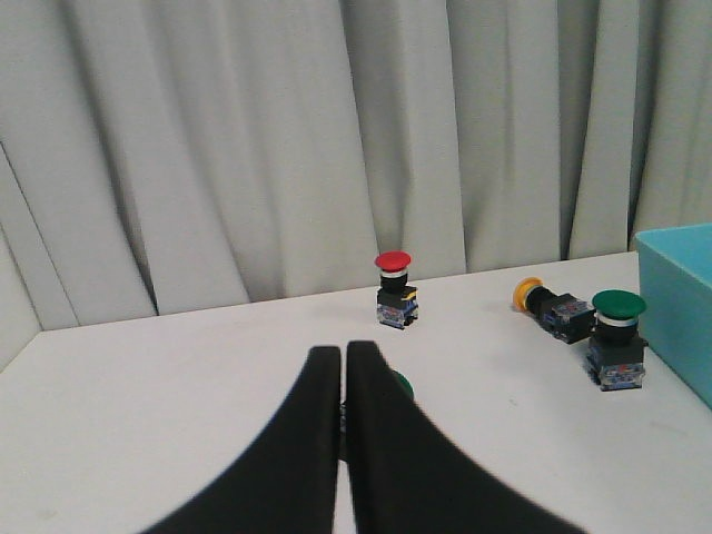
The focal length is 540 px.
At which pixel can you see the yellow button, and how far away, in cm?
[544, 300], 53.6 cm

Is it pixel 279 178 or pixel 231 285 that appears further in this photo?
pixel 231 285

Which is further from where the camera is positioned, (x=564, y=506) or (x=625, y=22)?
(x=625, y=22)

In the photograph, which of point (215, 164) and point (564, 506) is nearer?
point (564, 506)

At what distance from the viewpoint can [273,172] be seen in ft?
2.032

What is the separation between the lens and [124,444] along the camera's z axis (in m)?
0.456

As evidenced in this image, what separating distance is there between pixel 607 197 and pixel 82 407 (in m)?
0.611

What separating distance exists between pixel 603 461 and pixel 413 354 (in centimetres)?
19.4

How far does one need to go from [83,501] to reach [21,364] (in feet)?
0.891

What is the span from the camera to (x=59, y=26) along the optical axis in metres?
0.553

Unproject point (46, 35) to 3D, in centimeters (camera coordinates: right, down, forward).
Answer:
(-30.9, -20.6, 54.7)

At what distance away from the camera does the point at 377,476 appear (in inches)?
2.73

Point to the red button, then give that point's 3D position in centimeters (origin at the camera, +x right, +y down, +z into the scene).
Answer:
(394, 292), at (3.9, 5.2, 56.5)

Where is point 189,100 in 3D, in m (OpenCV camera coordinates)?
(-0.180, -0.153, 0.591)

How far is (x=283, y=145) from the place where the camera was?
601 millimetres

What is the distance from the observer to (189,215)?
0.624 meters

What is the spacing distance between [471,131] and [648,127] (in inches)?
8.06

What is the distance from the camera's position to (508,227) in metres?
0.663

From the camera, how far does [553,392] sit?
449 millimetres
